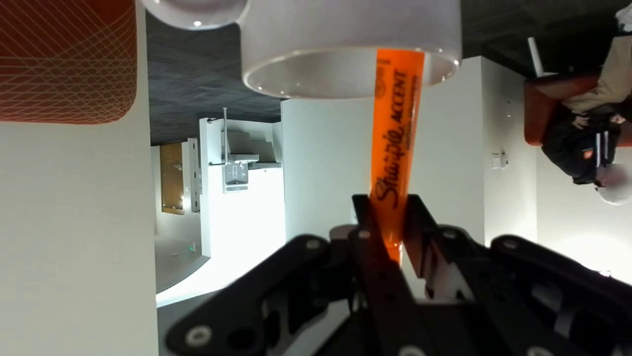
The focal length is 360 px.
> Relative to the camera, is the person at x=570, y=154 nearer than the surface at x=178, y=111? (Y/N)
Y
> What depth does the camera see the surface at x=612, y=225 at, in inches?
130.5 inches
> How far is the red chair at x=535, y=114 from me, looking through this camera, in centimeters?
281.4 centimeters
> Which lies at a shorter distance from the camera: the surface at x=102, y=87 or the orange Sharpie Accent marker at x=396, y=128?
the orange Sharpie Accent marker at x=396, y=128
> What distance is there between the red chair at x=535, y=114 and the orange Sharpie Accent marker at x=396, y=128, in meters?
3.178 meters
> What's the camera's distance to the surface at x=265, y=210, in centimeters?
564.7 centimeters
